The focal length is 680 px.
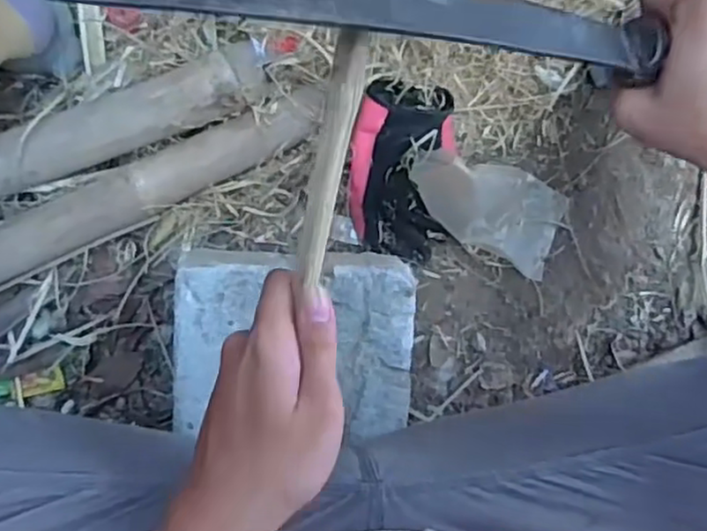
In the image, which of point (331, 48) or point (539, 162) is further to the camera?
point (539, 162)

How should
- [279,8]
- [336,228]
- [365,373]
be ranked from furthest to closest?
[336,228]
[365,373]
[279,8]

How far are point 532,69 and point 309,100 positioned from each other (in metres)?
0.218

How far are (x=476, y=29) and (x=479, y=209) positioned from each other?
33.1 cm

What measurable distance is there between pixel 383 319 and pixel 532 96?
280mm

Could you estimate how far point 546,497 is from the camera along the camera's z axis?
1.339ft

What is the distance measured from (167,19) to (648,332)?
57.1 cm

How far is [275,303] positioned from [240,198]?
301 millimetres

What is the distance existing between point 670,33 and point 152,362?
0.509m

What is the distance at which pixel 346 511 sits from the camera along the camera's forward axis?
40.4 cm

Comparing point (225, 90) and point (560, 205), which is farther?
point (560, 205)

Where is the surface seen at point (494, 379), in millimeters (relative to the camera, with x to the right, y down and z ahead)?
(143, 115, 684)

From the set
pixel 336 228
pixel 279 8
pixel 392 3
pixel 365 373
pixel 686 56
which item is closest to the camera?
pixel 279 8

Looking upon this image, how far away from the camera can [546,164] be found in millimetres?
685

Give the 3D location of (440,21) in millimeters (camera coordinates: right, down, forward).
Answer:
(40, -113, 315)

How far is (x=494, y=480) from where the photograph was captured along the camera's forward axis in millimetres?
411

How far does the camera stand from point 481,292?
0.684m

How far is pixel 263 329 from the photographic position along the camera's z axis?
1.106ft

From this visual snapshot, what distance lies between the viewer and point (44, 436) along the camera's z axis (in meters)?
0.389

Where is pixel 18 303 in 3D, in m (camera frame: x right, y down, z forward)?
(-0.298, 0.034, 0.605)

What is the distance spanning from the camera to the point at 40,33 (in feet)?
1.891

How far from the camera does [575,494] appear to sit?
40.7 centimetres

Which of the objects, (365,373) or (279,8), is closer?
(279,8)
